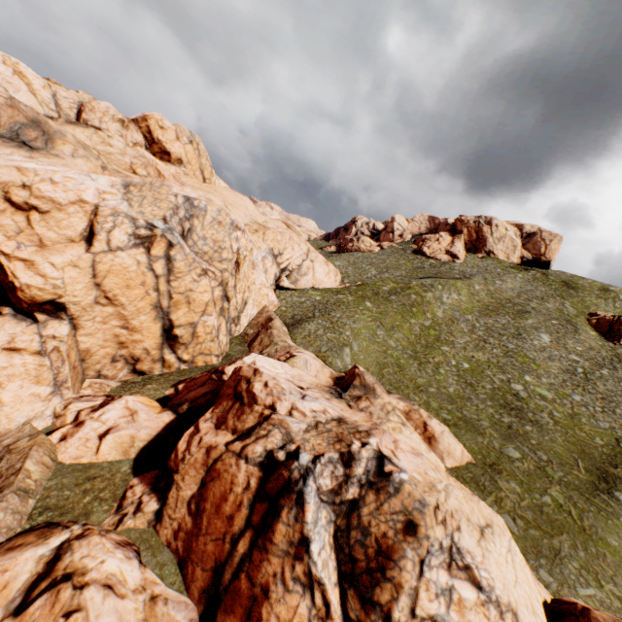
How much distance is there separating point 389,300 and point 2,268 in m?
41.7

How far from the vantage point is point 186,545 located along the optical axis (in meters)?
13.2

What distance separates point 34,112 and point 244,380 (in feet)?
102

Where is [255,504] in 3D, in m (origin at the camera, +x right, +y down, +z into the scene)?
(-2.28, 7.90, 12.68)

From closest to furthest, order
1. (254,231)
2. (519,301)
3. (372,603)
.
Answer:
(372,603), (254,231), (519,301)

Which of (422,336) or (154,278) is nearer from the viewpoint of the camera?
(154,278)

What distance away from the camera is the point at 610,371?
41344 millimetres

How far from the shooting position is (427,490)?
12.5m

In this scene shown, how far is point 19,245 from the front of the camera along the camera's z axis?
61.5 feet

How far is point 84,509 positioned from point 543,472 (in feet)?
95.8

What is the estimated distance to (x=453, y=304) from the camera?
51625 mm

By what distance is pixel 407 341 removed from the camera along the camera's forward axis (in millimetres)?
40594

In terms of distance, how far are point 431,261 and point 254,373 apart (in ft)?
233

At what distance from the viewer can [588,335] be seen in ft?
169

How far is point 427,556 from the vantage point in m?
10.7

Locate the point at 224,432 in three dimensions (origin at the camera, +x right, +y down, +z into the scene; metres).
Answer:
(-4.48, 6.28, 16.02)

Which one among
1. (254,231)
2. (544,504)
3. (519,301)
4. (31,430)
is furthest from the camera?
(519,301)

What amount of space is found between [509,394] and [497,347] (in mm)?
11264

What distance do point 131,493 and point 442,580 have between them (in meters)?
14.1

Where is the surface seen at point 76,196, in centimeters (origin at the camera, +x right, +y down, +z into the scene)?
(-1548, -753, 2052)

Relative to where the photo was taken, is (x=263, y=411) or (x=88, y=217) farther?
(x=88, y=217)

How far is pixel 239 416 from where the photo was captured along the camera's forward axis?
16.6 m

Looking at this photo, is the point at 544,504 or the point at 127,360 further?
the point at 127,360
